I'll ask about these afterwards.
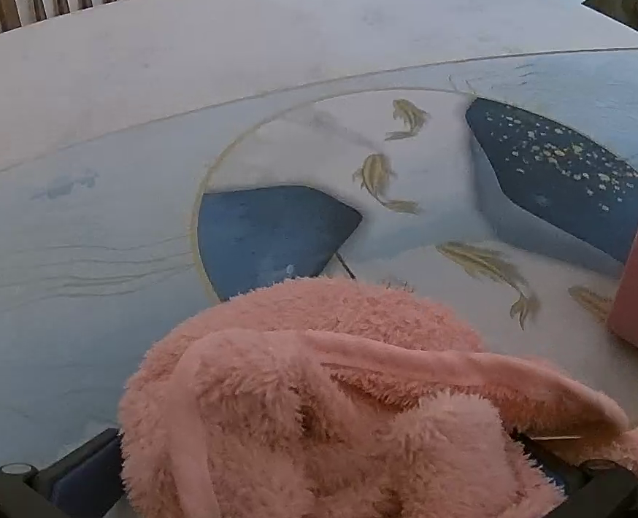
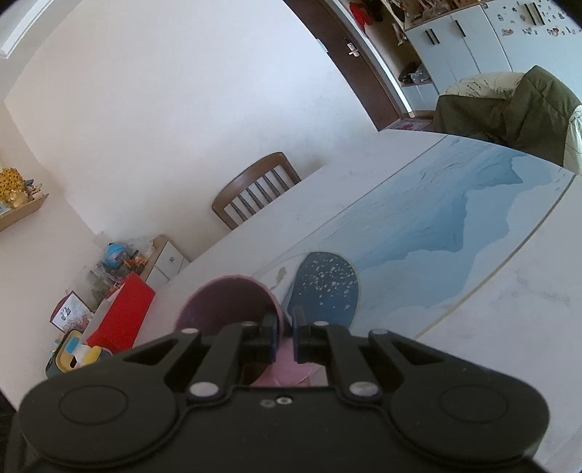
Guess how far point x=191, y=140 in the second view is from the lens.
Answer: around 1.212 m
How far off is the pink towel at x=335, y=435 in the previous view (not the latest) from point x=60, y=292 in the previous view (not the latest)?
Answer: around 0.145 m
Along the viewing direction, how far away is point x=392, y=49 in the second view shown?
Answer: around 2.229 m
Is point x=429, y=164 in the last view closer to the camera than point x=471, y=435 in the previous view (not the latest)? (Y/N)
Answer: N
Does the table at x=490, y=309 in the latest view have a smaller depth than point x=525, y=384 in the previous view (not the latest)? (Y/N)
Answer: N
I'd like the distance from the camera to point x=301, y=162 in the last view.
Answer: around 1.356 m
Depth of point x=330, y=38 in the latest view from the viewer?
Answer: around 2.307 m
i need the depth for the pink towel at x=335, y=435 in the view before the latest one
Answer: around 0.102 m
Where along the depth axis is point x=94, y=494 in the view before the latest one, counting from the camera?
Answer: around 0.104 m
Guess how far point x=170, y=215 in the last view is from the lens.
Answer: around 1.355 m
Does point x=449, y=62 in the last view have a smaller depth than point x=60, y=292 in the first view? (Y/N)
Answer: N
